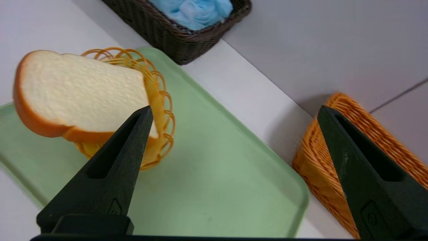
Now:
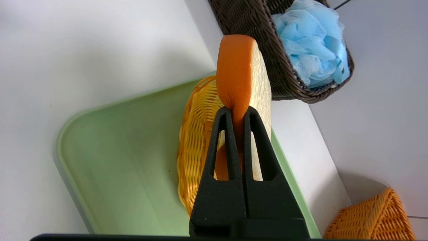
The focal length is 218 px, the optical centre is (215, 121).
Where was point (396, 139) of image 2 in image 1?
[318, 46]
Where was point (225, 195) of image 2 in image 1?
on the gripper
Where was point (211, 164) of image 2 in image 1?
on the gripper
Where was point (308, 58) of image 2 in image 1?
[183, 6]
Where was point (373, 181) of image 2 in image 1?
[326, 95]
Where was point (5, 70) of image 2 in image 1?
out of view
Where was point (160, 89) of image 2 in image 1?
hidden
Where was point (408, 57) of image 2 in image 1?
out of view
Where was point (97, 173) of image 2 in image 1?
[25, 150]
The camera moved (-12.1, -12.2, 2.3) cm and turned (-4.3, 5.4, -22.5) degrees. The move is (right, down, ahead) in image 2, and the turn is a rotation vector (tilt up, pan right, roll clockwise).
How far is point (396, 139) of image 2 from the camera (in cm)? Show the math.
Match in image 1: (318, 46)
Lens distortion: small
With the camera's turn undone = (318, 46) rotated by (4.3, -5.4, 22.5) degrees = (319, 72)
Parallax in x = 319 − 396 = -77 px
Pixels from centre = 319 − 215 = 104 px
Depth = (focal length × move right − pixels from centre × move ahead) / parallax = (218 × (-12.1) − 104 × 2.3) / (-77) = (-2637.8 − 239.2) / (-77) = -2877 / (-77) = 37.4 cm
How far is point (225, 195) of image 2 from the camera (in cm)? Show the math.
Match in image 1: it moves with the camera, so can't triangulate
Estimated depth ≈ 7.1 cm
